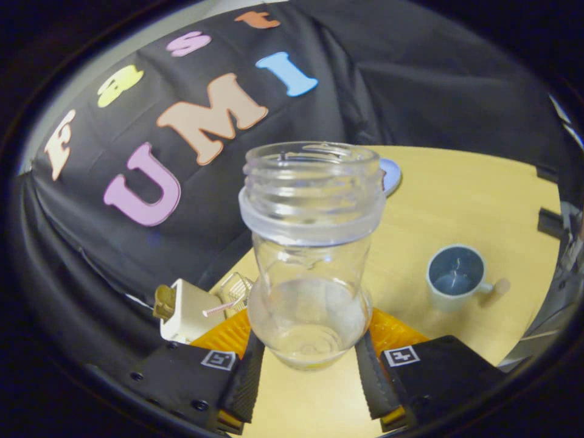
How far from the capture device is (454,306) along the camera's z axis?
17.4 centimetres

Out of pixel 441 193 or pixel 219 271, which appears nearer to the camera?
pixel 441 193

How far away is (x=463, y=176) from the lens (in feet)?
1.15

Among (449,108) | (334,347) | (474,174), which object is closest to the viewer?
(334,347)

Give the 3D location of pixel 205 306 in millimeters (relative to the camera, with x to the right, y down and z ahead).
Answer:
(-235, 259, 446)

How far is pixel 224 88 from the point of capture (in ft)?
1.86

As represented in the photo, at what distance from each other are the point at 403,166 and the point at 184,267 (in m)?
0.92

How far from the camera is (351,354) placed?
23.7 centimetres

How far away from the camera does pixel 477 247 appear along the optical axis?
232 mm

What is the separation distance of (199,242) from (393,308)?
0.72 m

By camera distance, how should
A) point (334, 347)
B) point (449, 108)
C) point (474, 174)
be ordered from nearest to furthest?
point (334, 347)
point (474, 174)
point (449, 108)

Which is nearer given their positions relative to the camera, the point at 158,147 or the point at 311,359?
the point at 311,359

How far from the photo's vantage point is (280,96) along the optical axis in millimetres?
663

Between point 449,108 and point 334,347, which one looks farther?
point 449,108

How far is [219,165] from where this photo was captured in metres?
0.68

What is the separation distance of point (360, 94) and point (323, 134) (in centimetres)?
35.0

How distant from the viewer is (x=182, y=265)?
729mm

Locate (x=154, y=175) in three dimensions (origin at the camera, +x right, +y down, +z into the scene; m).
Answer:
(-0.507, -0.186, 0.591)

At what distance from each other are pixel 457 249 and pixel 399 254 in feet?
0.48

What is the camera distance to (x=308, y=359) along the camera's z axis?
8.2 centimetres

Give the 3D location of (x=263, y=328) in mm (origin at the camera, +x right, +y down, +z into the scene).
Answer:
(-17, 67, 92)

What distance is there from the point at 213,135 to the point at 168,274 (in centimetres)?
66.3

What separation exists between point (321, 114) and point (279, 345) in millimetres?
897
